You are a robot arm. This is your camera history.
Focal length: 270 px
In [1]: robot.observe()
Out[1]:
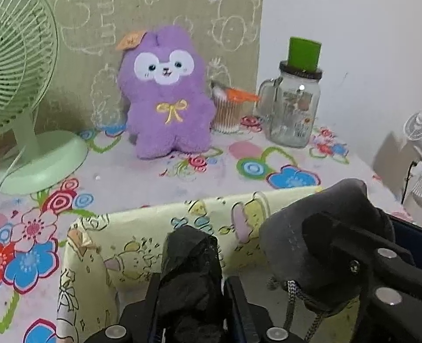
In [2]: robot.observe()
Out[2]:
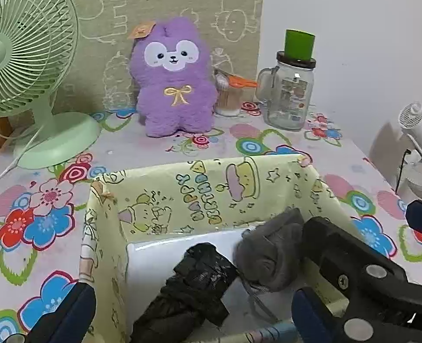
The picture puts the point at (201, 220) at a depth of 10.1 inches.
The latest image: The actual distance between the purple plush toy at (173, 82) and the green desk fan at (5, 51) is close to 10.3 inches.
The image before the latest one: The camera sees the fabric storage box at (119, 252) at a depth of 7.1 inches.
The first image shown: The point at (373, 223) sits 4.5 inches from the camera.
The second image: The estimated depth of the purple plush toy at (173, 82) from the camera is 16.4 inches.
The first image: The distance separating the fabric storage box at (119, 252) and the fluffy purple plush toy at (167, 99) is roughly 10.1 inches.
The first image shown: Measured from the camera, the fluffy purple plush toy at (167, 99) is 14.9 inches away.
